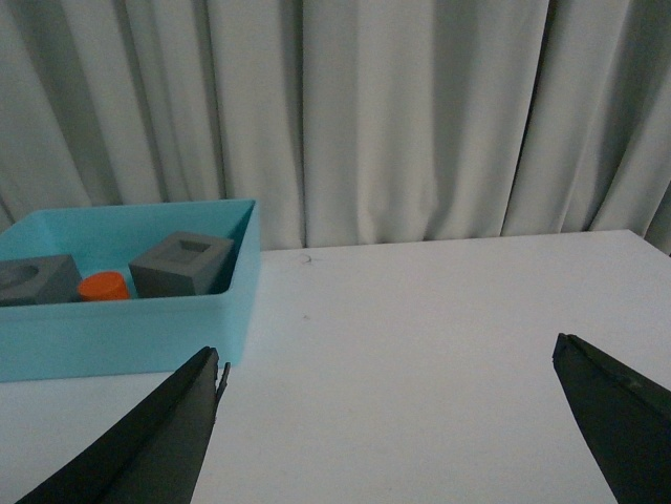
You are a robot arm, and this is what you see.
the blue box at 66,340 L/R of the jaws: left
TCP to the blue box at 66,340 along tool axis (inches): 10
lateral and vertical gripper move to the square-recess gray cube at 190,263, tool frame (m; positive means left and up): [+0.18, -0.19]
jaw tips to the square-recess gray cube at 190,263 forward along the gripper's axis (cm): 35
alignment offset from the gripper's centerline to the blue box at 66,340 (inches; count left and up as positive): [+11, -8]
